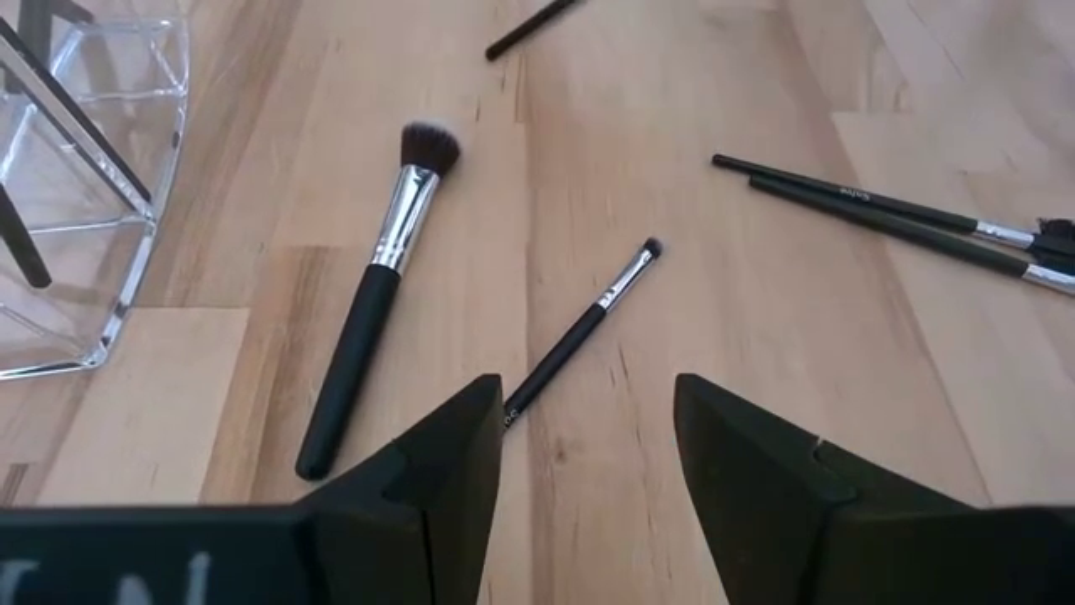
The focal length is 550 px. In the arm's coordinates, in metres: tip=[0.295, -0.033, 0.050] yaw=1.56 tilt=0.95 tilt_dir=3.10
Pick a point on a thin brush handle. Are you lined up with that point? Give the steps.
Thin brush handle: at (372, 308)
Going straight down, the gripper lands at: (569, 485)
Error right in the image ≈ -0.062 m
Error up in the image ≈ 0.052 m
Image right, in the arm's axes = (cos(yaw), sin(yaw)) = (cos(1.56), sin(1.56)) = (0.011, 1.000)
Image up, in the arm's axes = (-sin(yaw), cos(yaw)) = (-1.000, 0.011)
Move = error right × image right + error up × image up = -0.062 × (0.011, 1.000) + 0.052 × (-1.000, 0.011) = (-0.053, -0.061) m
New position = tip + move = (0.295, -0.033) + (-0.053, -0.061) = (0.242, -0.094) m
Length of the move = √((-0.053)² + (-0.061)²) = 0.081 m
Lined up (within 0.02 m)? 0.081 ≥ 0.02, so no
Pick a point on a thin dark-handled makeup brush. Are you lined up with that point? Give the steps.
Thin dark-handled makeup brush: at (430, 148)
Going straight down, the gripper lands at: (569, 485)
Error right in the image ≈ -0.050 m
Error up in the image ≈ 0.122 m
Image right, in the arm's axes = (cos(yaw), sin(yaw)) = (cos(1.56), sin(1.56)) = (0.011, 1.000)
Image up, in the arm's axes = (-sin(yaw), cos(yaw)) = (-1.000, 0.011)
Move = error right × image right + error up × image up = -0.050 × (0.011, 1.000) + 0.122 × (-1.000, 0.011) = (-0.123, -0.049) m
New position = tip + move = (0.295, -0.033) + (-0.123, -0.049) = (0.172, -0.082) m
Length of the move = √((-0.123)² + (-0.049)²) = 0.132 m
Lined up (within 0.02 m)? 0.132 ≥ 0.02, so no
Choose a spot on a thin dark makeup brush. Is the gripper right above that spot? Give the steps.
Thin dark makeup brush: at (946, 244)
Going straight down, the gripper lands at: (569, 485)
Error right in the image ≈ 0.145 m
Error up in the image ≈ 0.089 m
Image right, in the arm's axes = (cos(yaw), sin(yaw)) = (cos(1.56), sin(1.56)) = (0.011, 1.000)
Image up, in the arm's axes = (-sin(yaw), cos(yaw)) = (-1.000, 0.011)
Move = error right × image right + error up × image up = 0.145 × (0.011, 1.000) + 0.089 × (-1.000, 0.011) = (-0.087, 0.146) m
New position = tip + move = (0.295, -0.033) + (-0.087, 0.146) = (0.208, 0.113) m
Length of the move = √((-0.087)² + 0.146²) = 0.170 m
Lined up (within 0.02 m)? 0.170 ≥ 0.02, so no
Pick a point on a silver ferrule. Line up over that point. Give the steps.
Silver ferrule: at (415, 185)
Going straight down, the gripper lands at: (569, 485)
Error right in the image ≈ -0.054 m
Error up in the image ≈ 0.105 m
Image right, in the arm's axes = (cos(yaw), sin(yaw)) = (cos(1.56), sin(1.56)) = (0.011, 1.000)
Image up, in the arm's axes = (-sin(yaw), cos(yaw)) = (-1.000, 0.011)
Move = error right × image right + error up × image up = -0.054 × (0.011, 1.000) + 0.105 × (-1.000, 0.011) = (-0.106, -0.053) m
New position = tip + move = (0.295, -0.033) + (-0.106, -0.053) = (0.189, -0.086) m
Length of the move = √((-0.106)² + (-0.053)²) = 0.119 m
Already lined up (within 0.02 m)? 0.119 ≥ 0.02, so no
